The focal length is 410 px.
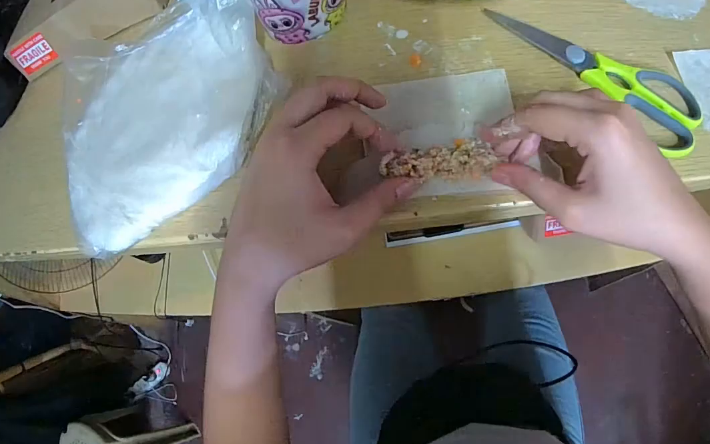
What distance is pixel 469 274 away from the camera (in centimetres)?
70.4

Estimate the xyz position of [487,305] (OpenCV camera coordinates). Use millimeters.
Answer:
(228, 150, 684)

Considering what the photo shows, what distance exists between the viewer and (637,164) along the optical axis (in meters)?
0.174

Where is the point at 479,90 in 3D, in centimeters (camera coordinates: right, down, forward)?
(9.0, -9.7, 28.1)

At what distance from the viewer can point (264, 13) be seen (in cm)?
30.0

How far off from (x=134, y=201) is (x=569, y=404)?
2.014 feet

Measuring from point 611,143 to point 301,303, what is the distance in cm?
66.0

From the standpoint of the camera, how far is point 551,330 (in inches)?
24.41

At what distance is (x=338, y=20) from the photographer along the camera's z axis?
32.7 cm

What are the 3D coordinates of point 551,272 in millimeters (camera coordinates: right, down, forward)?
(349, 96, 672)

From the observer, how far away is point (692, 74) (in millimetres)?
249

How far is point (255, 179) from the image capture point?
0.239 m

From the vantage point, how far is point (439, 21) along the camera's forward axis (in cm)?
31.0

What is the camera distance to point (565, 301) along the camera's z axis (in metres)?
1.060
